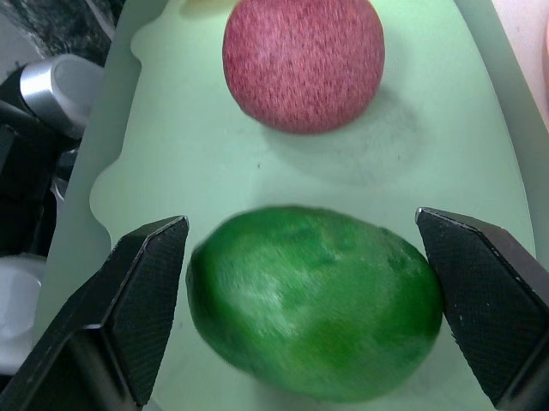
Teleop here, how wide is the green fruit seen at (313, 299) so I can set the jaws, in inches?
Approx. 1.7 in.
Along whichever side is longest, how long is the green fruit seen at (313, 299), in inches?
Approx. 2.4 in.
